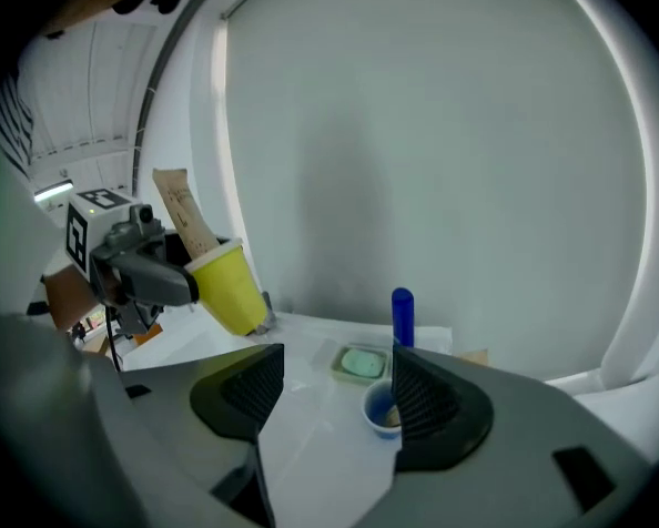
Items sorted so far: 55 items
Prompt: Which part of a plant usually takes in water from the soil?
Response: The roots

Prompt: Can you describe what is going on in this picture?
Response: A wide-angle view looks past two dark gripper fingertips towards a white surface with a few small items on it, in front of a plain pale wall or panel. On the left, another gripper is next to a tilted yellow container with a brown paper-like item sticking out of it. Black and white square markers are fixed to that other gripper.

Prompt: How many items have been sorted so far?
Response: So far, 55 items have been sorted.

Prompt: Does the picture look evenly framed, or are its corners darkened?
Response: The corners are darkened, as is common with a very wide lens.

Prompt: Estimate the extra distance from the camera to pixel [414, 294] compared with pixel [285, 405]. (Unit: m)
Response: Approx. 0.13 m

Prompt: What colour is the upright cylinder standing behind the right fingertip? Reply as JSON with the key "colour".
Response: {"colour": "blue"}

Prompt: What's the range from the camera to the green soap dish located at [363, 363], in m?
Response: Approx. 0.31 m

